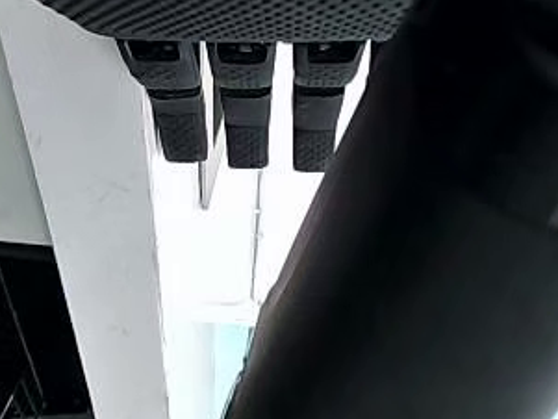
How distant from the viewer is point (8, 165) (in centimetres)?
23.6

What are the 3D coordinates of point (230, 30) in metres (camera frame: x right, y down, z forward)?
(-0.008, -0.029, 0.089)

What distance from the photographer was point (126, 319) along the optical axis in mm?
243

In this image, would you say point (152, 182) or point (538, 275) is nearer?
point (538, 275)

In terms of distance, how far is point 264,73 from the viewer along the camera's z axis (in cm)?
13.2

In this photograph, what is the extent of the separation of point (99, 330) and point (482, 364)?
0.226m

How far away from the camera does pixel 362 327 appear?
0.173 ft

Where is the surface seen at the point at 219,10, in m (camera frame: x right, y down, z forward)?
(-0.008, -0.029, 0.079)

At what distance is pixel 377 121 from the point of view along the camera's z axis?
0.171 feet

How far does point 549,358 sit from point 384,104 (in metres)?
0.027

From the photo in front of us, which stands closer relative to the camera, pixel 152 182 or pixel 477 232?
pixel 477 232

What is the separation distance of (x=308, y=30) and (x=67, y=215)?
0.500ft

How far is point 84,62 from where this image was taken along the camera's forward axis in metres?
0.168

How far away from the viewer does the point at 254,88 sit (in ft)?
0.462

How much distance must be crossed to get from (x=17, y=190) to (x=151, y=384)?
0.111 metres

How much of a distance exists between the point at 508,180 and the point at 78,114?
0.162m

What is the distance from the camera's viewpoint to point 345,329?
2.13 inches

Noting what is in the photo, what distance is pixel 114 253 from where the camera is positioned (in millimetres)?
218

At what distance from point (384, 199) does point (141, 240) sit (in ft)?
0.573

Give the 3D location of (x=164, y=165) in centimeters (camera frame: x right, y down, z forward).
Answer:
(-4.3, -1.7, 21.0)

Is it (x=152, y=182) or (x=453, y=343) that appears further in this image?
(x=152, y=182)
